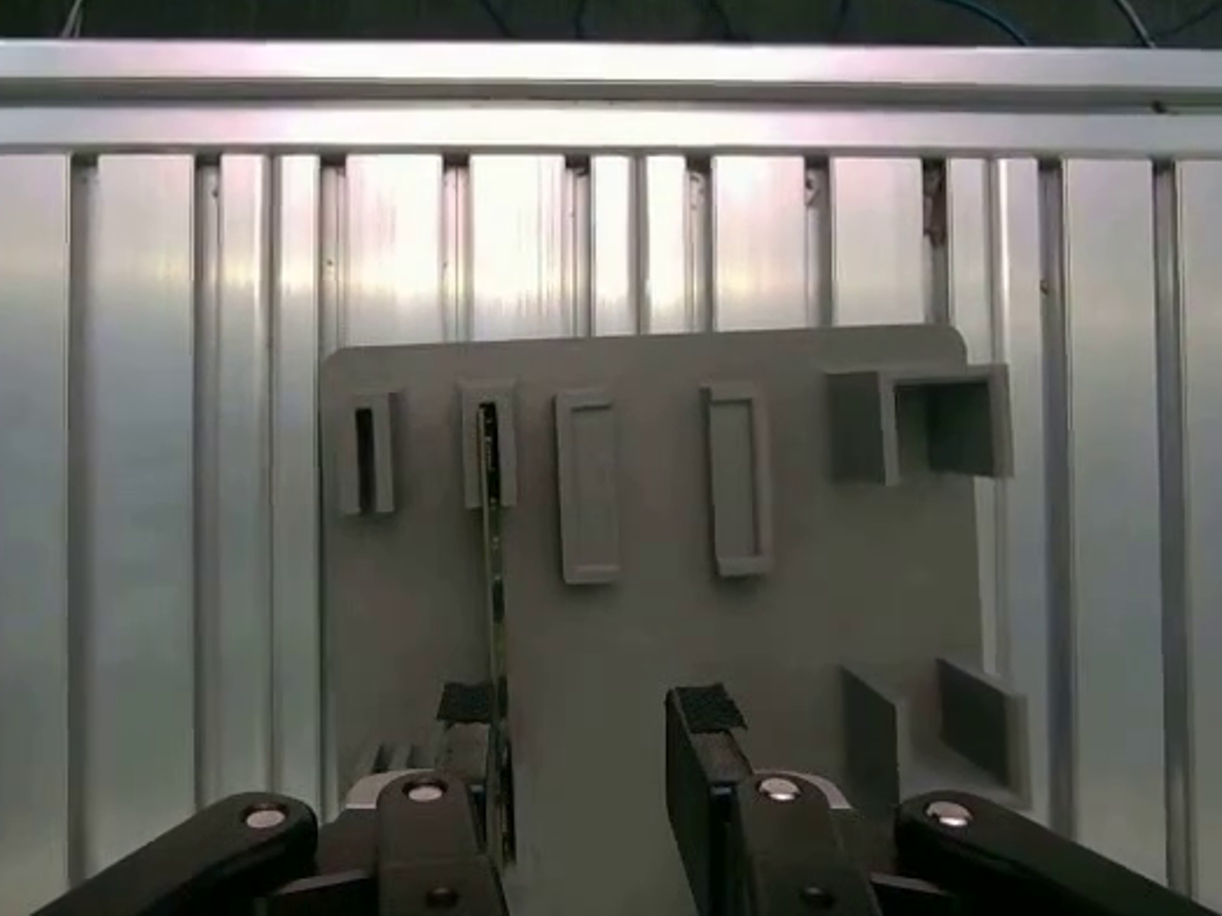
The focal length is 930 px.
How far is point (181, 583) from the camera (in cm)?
29.3
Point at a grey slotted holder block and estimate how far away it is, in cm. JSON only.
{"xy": [868, 590], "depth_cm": 29.4}
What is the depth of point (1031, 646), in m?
0.303
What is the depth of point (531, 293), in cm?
30.1
